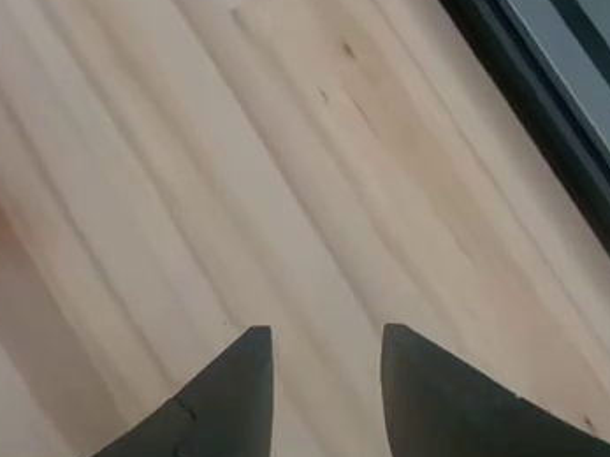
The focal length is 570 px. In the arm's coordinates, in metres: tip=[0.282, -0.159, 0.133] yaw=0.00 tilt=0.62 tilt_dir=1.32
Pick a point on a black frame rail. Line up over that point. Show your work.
Black frame rail: at (600, 162)
Spot straight below the gripper: (242, 371)
Offset right in the picture ≈ 0.182 m
Offset up in the picture ≈ 0.106 m
Picture right, in the arm's axes = (cos(yaw), sin(yaw)) = (cos(0.00), sin(0.00)) = (1.000, 0.000)
Picture up, in the arm's axes = (-sin(yaw), cos(yaw)) = (0.000, 1.000)
Move = offset right × picture right + offset up × picture up = 0.182 × (1.000, 0.000) + 0.106 × (0.000, 1.000) = (0.182, 0.106) m
New position = tip + move = (0.282, -0.159) + (0.182, 0.106) = (0.464, -0.053) m
Distance to move = √(0.182² + 0.106²) = 0.211 m
Already lined up (within 0.02 m)? 0.211 ≥ 0.02, so no
